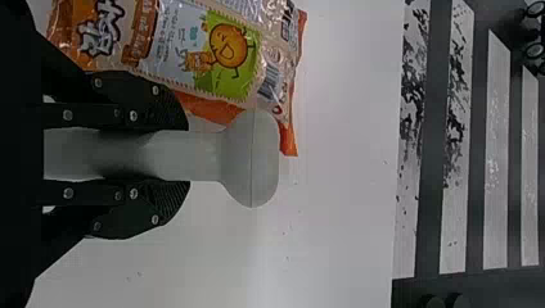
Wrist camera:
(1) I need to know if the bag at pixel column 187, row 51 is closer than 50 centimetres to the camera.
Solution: Yes.
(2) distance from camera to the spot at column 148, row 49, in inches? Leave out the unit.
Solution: 8.4
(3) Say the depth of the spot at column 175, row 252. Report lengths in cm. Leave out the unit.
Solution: 26.4
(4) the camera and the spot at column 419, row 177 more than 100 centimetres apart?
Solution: Yes.
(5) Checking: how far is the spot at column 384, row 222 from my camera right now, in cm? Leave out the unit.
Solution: 44.6
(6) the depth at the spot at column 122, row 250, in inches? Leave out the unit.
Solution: 9.4
